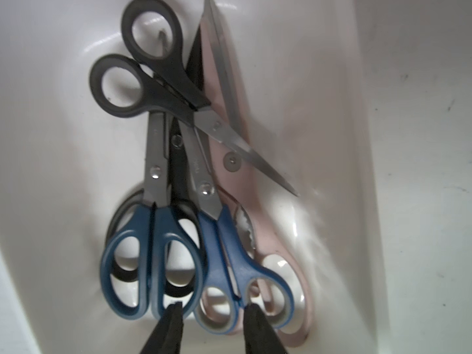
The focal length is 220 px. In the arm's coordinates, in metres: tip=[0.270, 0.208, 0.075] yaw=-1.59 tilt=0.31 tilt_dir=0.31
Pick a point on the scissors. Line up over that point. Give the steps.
Scissors: pixel (158, 99)
Where the gripper would land: (216, 266)
Gap right in the picture ≈ -0.034 m
Gap up in the picture ≈ 0.091 m
Picture right, in the arm's axes = (cos(yaw), sin(yaw)) = (cos(-1.59), sin(-1.59)) = (-0.019, -1.000)
Picture up, in the arm's axes = (-sin(yaw), cos(yaw)) = (1.000, -0.019)
Move = gap right × picture right + gap up × picture up = -0.034 × (-0.019, -1.000) + 0.091 × (1.000, -0.019) = (0.092, 0.032) m
New position = tip + move = (0.270, 0.208) + (0.092, 0.032) = (0.362, 0.240) m
Distance to move = √(0.092² + 0.032²) = 0.097 m
Lined up before the move (within 0.02 m)? 0.097 ≥ 0.02, so no
